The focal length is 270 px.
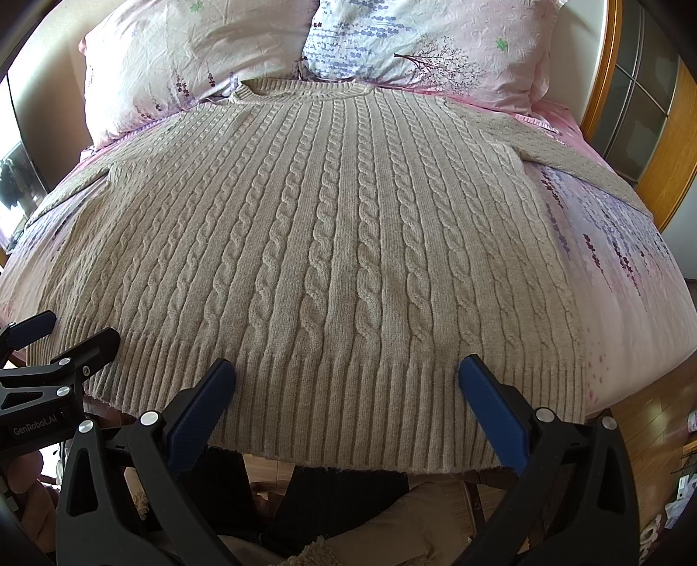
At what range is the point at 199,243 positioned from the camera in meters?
0.146

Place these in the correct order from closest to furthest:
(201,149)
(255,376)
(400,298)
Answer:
(255,376) → (400,298) → (201,149)

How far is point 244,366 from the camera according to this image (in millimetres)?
107

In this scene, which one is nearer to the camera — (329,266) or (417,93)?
(329,266)

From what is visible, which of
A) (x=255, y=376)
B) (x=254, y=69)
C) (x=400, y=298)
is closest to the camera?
(x=255, y=376)

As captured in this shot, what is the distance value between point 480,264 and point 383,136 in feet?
0.515

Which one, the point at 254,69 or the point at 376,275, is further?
the point at 254,69

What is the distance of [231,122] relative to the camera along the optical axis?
0.270 metres

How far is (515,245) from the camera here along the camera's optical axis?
0.493 feet

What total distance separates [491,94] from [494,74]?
36mm

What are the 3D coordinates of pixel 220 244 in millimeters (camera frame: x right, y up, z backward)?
(-76, 23, -145)

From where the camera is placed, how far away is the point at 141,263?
138mm

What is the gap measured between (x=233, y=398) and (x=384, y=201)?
14.1 cm

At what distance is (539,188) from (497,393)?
22.1 centimetres

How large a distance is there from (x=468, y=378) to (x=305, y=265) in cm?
9.5

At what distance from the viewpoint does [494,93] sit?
30.5 cm

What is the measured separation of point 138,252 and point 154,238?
1.5cm

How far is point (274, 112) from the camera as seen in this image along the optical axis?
281mm

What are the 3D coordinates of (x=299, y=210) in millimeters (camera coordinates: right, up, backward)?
(-30, 45, -161)

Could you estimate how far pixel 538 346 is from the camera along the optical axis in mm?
110

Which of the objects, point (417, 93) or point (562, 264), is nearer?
point (562, 264)

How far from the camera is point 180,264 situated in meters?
0.137

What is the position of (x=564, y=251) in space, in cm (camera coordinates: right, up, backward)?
(15.8, 2.3, -15.0)
